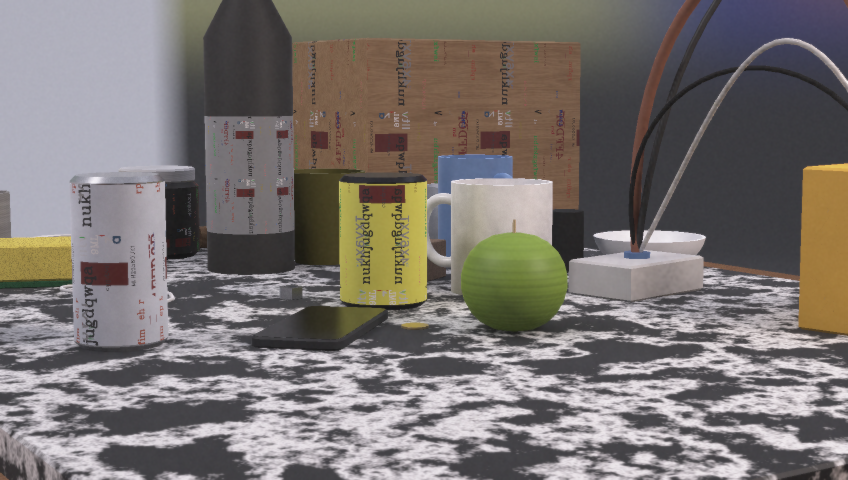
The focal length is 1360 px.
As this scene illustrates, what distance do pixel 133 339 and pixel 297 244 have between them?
478 mm

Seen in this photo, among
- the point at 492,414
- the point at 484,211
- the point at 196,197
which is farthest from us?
the point at 196,197

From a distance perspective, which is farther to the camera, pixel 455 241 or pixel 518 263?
pixel 455 241

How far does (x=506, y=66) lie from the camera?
365.1 centimetres

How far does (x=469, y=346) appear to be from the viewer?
965 millimetres

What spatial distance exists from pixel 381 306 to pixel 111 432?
16.36 inches

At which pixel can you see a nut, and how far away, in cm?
(290,292), 117.5 cm

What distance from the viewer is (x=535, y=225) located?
118.7 centimetres

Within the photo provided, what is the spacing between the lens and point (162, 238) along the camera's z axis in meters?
0.960

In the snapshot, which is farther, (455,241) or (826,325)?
(455,241)

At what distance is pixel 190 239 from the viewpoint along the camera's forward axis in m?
1.463

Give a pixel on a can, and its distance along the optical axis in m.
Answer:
(119, 261), 0.936 m

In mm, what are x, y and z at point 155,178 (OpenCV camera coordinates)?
(-188, -43, 951)

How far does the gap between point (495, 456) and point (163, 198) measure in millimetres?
384

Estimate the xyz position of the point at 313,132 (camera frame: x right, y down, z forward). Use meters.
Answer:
(-0.300, -0.292, 3.685)

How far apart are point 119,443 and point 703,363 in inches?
15.73

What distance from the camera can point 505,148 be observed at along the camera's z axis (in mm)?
3675

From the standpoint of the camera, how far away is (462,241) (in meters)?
1.197

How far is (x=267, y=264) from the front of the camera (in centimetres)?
133.9
